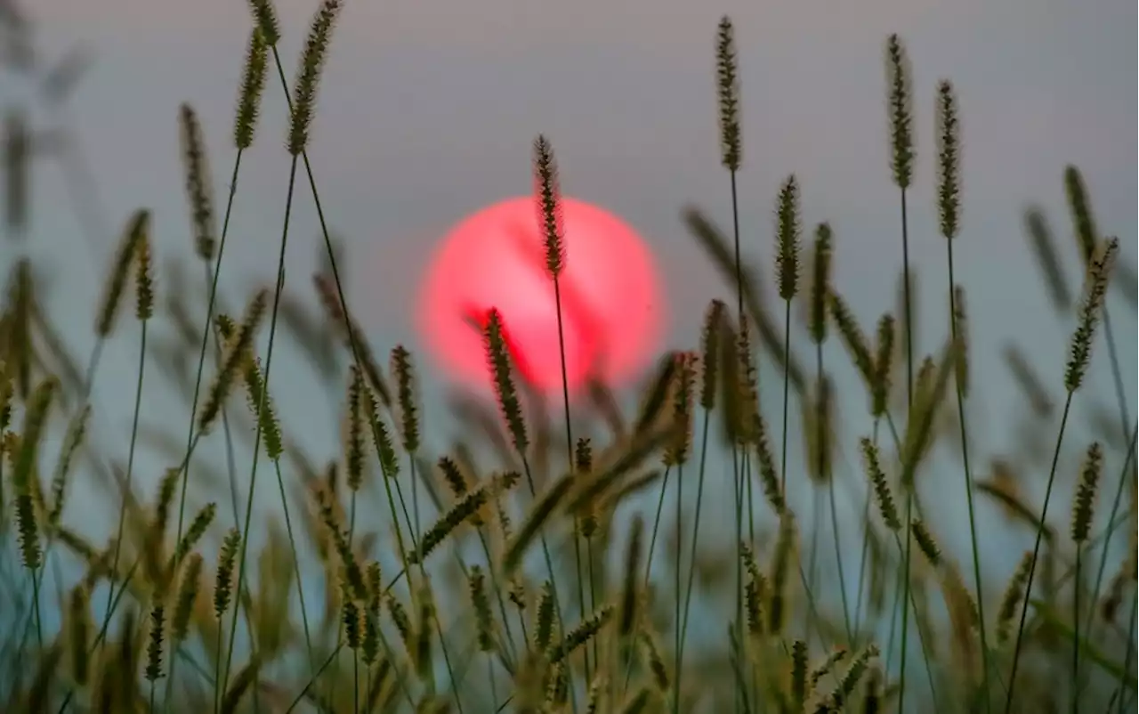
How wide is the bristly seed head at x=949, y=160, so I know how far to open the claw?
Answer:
1.0 cm
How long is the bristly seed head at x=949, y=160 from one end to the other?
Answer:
7.1 cm
